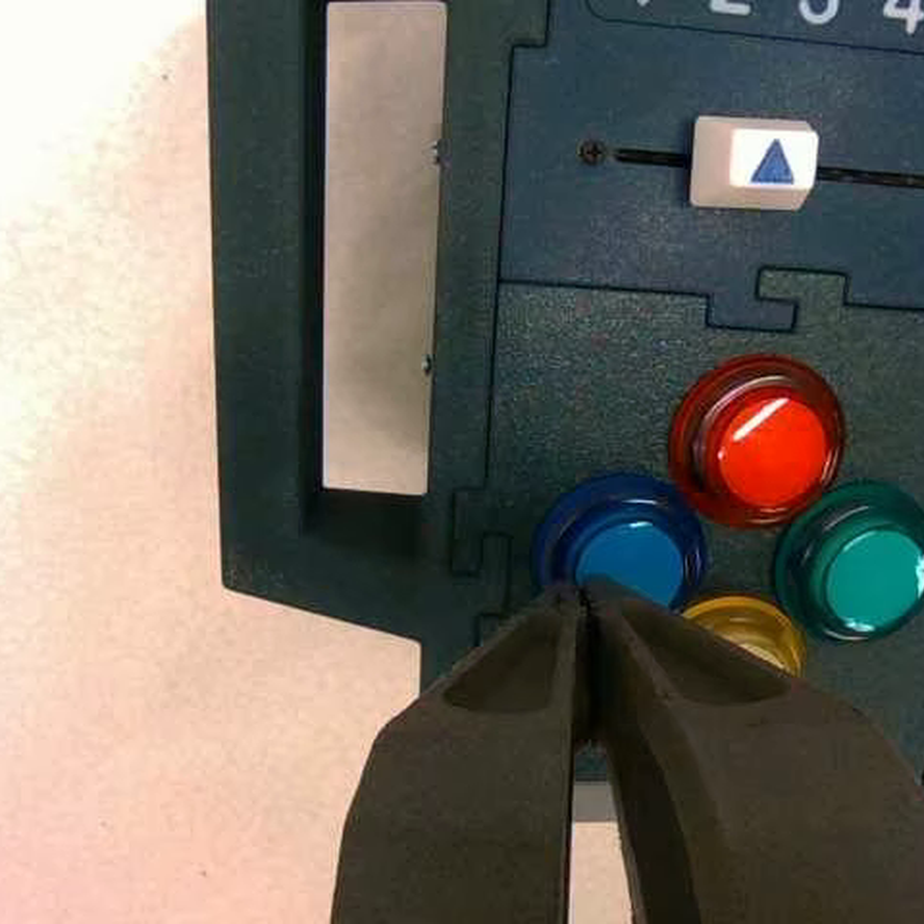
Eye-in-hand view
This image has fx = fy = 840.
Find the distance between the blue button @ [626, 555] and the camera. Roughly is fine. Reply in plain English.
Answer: Looking through the camera, the blue button @ [626, 555] is about 15 cm away.
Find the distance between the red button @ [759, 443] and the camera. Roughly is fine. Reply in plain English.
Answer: Looking through the camera, the red button @ [759, 443] is about 15 cm away.
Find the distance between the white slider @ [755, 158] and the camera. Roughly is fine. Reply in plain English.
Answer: Looking through the camera, the white slider @ [755, 158] is about 13 cm away.
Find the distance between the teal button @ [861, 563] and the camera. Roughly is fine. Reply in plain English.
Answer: Looking through the camera, the teal button @ [861, 563] is about 16 cm away.
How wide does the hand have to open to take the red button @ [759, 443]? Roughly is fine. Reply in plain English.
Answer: In reality, the red button @ [759, 443] is 3 cm wide.
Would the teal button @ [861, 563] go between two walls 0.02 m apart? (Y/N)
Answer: N
